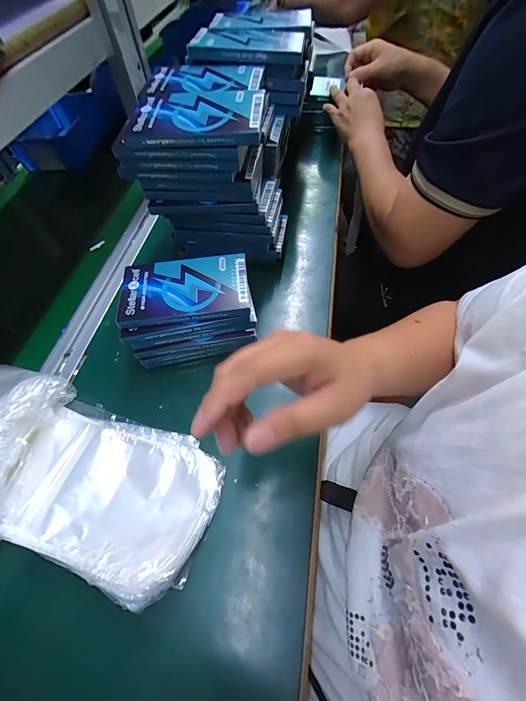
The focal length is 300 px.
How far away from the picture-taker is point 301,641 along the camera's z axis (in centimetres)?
23.4

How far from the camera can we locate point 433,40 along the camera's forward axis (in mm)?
733

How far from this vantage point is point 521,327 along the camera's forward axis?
0.634ft

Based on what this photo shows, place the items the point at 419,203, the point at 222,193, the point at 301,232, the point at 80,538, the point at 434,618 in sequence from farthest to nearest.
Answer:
the point at 301,232 → the point at 419,203 → the point at 222,193 → the point at 80,538 → the point at 434,618

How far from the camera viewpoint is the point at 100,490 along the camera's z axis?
28.1 cm

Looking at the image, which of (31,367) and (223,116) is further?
(31,367)

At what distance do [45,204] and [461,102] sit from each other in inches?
30.79

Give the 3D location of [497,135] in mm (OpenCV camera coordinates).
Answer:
(235, -215, 304)

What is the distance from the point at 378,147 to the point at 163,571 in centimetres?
61.1

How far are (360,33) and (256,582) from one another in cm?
202.9

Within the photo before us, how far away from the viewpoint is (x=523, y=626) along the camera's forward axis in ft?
0.421

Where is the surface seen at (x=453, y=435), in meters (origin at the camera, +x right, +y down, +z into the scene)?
(0.127, 0.057, 0.203)

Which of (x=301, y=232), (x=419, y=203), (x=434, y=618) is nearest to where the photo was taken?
(x=434, y=618)

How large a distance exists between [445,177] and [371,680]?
1.551 feet

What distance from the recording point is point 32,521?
267 millimetres

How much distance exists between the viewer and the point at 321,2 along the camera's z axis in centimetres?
68.1

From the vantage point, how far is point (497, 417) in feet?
0.588

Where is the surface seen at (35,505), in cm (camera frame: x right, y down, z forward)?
(-20.6, 14.0, 27.5)

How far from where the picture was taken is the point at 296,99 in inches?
15.21

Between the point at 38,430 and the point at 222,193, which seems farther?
the point at 222,193

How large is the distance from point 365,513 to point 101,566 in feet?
0.743

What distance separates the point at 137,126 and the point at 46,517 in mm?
375

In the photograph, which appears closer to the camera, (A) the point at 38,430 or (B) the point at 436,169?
(A) the point at 38,430
